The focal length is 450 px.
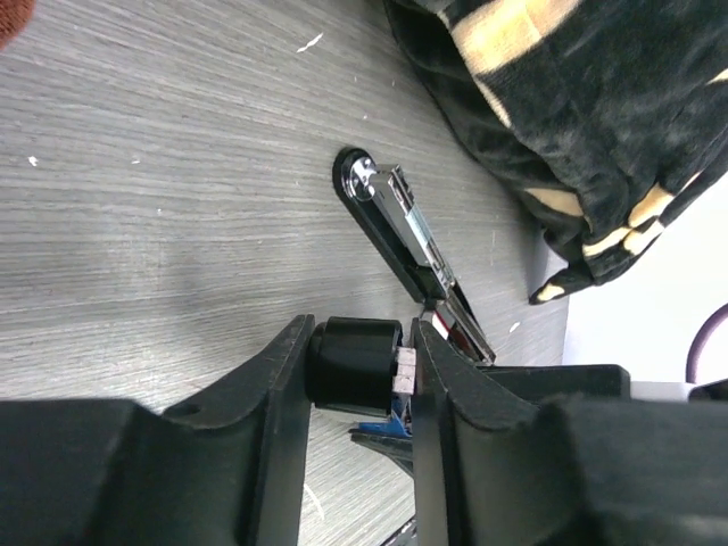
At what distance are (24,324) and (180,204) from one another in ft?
0.254

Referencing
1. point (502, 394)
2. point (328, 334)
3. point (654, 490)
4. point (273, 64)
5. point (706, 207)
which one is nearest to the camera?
point (654, 490)

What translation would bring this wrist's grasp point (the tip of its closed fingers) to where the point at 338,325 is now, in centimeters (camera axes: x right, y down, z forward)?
(-0.5, -0.2, -2.0)

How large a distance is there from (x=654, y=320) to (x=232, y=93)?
0.800 m

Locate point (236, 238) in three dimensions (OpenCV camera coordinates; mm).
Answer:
(-66, -19, 231)

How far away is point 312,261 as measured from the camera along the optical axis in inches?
10.88

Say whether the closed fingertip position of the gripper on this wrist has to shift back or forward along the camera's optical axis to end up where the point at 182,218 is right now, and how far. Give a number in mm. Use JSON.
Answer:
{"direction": "forward", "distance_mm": 57}

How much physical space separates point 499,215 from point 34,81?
1.446ft

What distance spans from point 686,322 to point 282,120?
2.543 feet

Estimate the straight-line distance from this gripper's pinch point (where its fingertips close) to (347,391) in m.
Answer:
0.032

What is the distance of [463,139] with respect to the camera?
387 millimetres

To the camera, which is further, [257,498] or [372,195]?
[372,195]

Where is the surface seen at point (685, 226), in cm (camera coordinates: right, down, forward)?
(52.5, -7.8, 72.1)

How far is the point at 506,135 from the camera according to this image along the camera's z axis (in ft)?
1.187

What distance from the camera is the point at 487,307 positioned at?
0.506 m

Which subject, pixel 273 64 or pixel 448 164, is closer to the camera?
pixel 273 64

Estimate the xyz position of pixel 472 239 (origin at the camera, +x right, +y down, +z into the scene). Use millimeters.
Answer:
(110, -36, 455)

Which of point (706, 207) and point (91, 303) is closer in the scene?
point (91, 303)

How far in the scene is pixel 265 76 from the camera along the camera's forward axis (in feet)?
0.764

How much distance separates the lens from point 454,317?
0.400 m

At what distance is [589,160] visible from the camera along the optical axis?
0.334 metres

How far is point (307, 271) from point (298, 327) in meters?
0.147

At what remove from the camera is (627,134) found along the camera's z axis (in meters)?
0.321

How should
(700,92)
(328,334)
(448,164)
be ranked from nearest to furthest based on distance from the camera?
(328,334)
(700,92)
(448,164)

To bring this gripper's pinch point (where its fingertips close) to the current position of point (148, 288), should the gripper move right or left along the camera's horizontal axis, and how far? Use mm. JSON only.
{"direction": "left", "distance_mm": 94}

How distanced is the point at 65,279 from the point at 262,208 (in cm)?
10.0

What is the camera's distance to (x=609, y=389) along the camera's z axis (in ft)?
0.666
